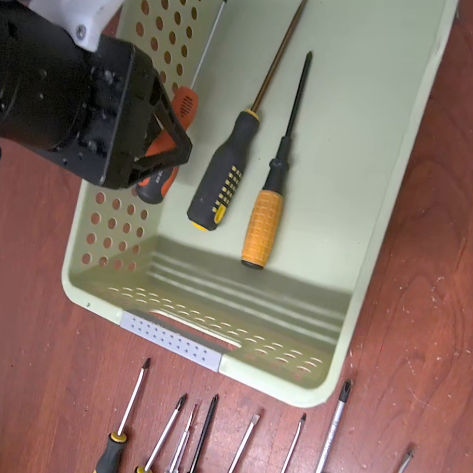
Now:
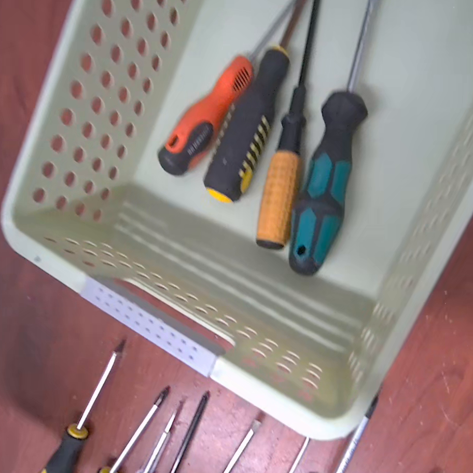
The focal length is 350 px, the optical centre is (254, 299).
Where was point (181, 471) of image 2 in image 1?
[200, 465]
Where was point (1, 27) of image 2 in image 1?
hidden
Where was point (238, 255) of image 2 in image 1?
[231, 278]
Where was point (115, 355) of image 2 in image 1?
[144, 371]
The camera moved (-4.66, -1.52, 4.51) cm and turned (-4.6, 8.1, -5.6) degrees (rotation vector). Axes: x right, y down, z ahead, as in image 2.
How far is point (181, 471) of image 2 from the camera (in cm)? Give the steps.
Match in image 1: (200, 465)
Lens distortion: small, but non-square pixels can throw off triangulation
Depth by eye: about 25.5 cm
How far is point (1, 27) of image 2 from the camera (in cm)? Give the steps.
Match in image 1: hidden, so can't triangulate
Depth by eye: about 29.9 cm
